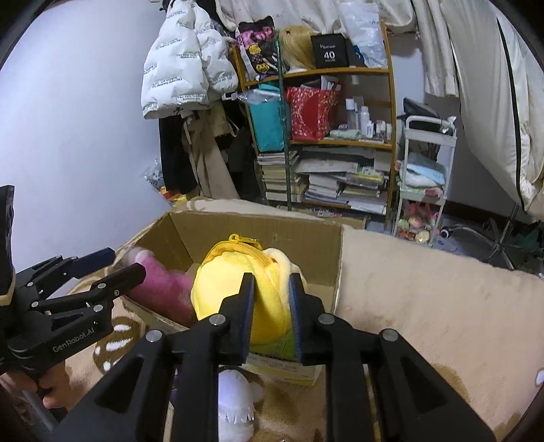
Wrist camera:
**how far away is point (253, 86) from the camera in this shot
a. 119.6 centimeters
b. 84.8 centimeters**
b

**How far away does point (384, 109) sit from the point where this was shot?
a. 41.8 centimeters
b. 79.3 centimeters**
b

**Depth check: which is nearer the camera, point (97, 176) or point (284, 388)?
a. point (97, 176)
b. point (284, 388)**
b

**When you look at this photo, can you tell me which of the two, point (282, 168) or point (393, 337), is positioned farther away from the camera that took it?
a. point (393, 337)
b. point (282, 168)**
b

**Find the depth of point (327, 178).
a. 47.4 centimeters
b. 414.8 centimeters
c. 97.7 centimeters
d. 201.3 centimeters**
c

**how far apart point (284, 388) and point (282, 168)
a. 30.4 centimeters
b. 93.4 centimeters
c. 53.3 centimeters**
b

